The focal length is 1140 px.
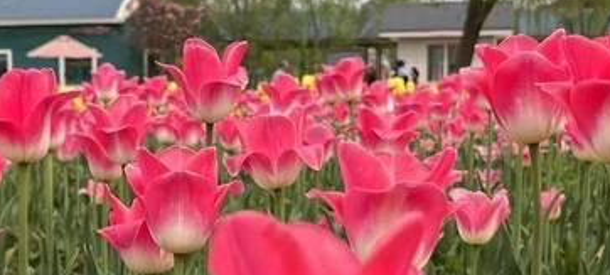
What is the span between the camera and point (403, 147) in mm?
2648

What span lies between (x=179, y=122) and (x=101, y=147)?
1439 millimetres

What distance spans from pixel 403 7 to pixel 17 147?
123 ft

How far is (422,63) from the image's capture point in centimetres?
3807

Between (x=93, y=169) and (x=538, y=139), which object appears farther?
(x=93, y=169)

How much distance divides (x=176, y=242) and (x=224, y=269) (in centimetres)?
98

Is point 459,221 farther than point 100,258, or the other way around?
point 100,258

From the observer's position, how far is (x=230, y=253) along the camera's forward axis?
0.65 meters

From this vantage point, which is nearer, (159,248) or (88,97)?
(159,248)

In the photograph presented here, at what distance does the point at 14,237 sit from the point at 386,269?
4.18m

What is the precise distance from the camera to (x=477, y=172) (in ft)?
15.2

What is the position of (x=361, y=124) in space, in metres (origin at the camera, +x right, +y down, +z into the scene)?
(0.13, -0.03, 2.74)

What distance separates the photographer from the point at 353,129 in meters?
5.30

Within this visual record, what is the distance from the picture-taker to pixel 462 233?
7.47 feet

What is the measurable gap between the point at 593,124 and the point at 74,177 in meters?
3.98

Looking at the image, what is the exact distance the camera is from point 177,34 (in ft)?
94.7

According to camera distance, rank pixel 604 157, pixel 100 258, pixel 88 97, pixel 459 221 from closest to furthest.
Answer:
pixel 604 157, pixel 459 221, pixel 100 258, pixel 88 97

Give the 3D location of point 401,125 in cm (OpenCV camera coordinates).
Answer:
(24, -3, 283)

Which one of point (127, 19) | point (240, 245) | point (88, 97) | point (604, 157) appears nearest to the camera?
point (240, 245)

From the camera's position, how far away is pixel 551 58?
1625mm

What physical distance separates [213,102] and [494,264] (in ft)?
3.91

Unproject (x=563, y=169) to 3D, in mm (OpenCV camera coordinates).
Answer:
(1236, 152, 5580)

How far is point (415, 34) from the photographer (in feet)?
123
